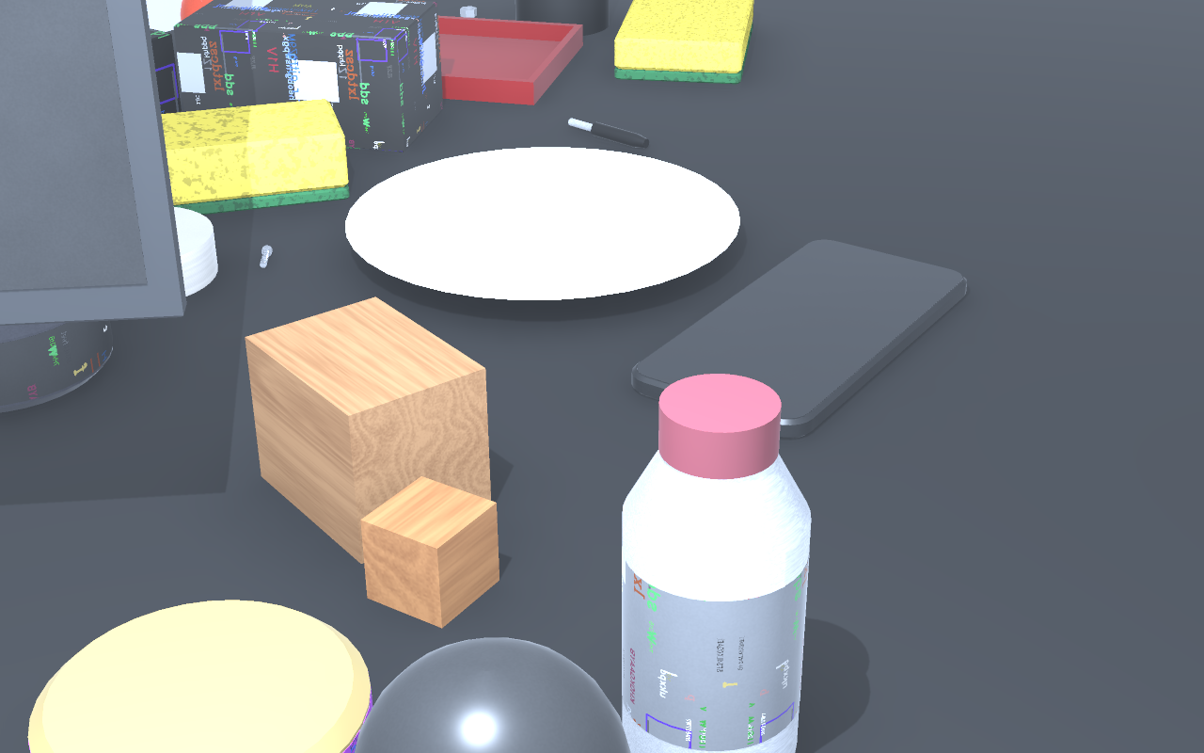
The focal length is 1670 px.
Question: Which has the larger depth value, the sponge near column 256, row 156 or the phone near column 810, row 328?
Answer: The sponge.

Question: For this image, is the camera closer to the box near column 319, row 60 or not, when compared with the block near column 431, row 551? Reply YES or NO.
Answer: NO.

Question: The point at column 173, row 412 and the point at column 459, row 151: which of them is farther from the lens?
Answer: The point at column 459, row 151.

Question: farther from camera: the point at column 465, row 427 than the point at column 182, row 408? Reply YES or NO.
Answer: NO.

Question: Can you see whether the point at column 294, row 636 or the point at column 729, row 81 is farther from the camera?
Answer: The point at column 729, row 81.

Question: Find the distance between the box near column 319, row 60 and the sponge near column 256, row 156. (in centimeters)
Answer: Approx. 8.9 cm.

